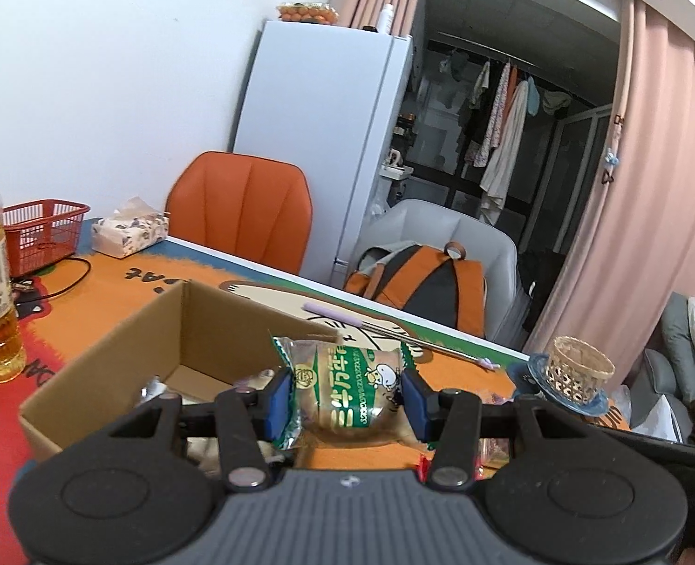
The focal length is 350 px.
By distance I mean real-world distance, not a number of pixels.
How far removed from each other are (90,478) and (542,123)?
11.736 feet

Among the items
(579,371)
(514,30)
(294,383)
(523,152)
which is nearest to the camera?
(294,383)

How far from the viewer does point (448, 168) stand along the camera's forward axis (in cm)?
312.4

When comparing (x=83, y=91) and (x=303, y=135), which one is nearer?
(x=83, y=91)

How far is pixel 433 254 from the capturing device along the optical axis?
0.90 meters

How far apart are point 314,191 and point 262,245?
0.841ft

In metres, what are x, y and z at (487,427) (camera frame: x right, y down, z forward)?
(0.042, 0.043, 0.091)

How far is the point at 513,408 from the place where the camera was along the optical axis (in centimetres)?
9.0

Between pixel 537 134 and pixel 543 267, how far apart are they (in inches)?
73.02

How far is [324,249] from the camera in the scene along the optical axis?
4.014 feet

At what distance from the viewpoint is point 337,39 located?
0.97m

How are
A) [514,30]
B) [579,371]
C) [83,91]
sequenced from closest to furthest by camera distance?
1. [579,371]
2. [83,91]
3. [514,30]

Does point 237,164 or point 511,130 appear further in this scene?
point 511,130

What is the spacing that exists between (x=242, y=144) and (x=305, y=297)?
84.2 centimetres

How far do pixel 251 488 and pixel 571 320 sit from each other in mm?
1844

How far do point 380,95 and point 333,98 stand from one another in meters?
0.15

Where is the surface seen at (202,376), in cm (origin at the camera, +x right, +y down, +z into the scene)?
(-14.6, 9.3, 31.9)

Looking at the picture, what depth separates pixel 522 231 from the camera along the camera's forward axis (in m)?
3.02

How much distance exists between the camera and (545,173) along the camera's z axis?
2.75m

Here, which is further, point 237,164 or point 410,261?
point 237,164

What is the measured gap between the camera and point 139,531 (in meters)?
0.04

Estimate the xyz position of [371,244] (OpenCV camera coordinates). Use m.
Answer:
(0.069, -0.106, 0.973)

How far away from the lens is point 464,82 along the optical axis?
231.7cm
